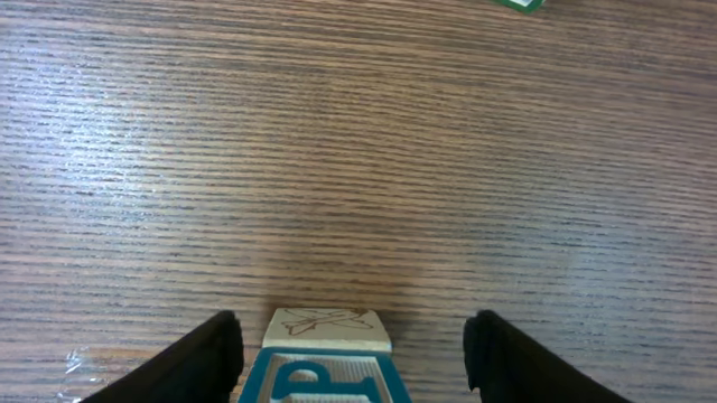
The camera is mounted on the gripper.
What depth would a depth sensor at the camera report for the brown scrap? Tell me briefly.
No brown scrap in view, so I can't say.
Estimate, in the real 3D scene, the distance from the spot at <221, 350> to the spot at <392, 187>. Tell me briefly.
It's about 66 mm.
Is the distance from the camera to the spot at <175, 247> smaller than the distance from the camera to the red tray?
I'd need a view that shows the red tray, and this one doesn't.
What depth does the camera see the blue-lettered cube at? Tell me briefly.
Roughly 78 mm from the viewpoint.
What's the range from the camera to the spot at <175, 138>? Tell me briefly.
It's 110 mm away.
